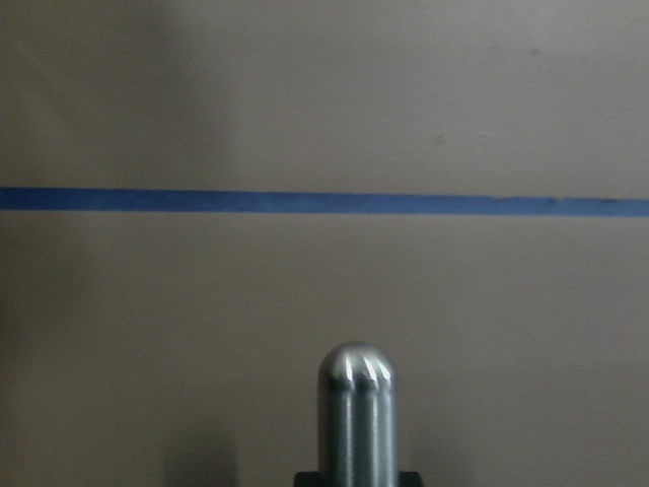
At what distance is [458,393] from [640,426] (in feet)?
0.336

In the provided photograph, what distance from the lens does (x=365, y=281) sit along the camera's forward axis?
0.223 metres

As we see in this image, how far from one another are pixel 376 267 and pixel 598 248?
11.9 cm

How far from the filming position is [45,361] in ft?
0.647

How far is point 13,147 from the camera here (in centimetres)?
20.0

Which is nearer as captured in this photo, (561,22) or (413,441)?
(413,441)

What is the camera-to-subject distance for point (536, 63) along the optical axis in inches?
9.57

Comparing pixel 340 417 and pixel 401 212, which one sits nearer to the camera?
pixel 340 417

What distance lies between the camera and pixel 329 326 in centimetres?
21.9

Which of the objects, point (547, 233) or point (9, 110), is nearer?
point (9, 110)

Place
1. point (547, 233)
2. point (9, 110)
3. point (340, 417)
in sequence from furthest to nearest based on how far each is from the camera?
point (547, 233)
point (9, 110)
point (340, 417)

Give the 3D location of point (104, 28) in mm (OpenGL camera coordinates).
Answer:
(-98, 97, -209)

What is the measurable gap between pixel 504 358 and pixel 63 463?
20.4 centimetres

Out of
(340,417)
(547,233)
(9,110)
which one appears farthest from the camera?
(547,233)

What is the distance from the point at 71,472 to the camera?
0.643 ft

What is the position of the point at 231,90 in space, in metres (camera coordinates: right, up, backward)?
(-0.043, 0.072, -0.217)

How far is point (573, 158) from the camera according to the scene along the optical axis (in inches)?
9.61

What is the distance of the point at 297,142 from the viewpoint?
0.725 ft

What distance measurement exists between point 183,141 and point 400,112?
4.08 inches

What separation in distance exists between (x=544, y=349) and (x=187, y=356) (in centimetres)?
17.3

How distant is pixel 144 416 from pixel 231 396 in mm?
37

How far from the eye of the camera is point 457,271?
23.1 centimetres

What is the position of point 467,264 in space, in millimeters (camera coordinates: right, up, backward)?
(70, -9, -232)
